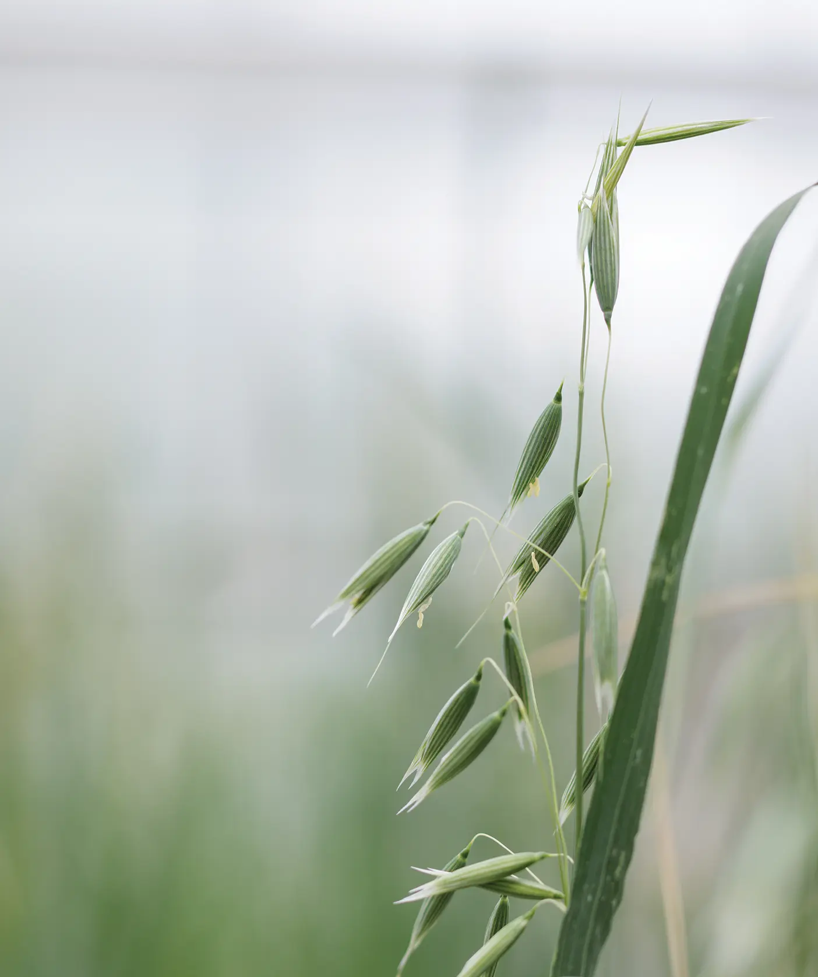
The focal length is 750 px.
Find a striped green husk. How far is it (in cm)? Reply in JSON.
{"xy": [603, 641], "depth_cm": 11.3}
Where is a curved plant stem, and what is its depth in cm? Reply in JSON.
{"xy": [583, 563], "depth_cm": 11.5}
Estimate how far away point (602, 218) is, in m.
0.12
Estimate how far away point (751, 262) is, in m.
0.10
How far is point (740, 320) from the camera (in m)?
0.10
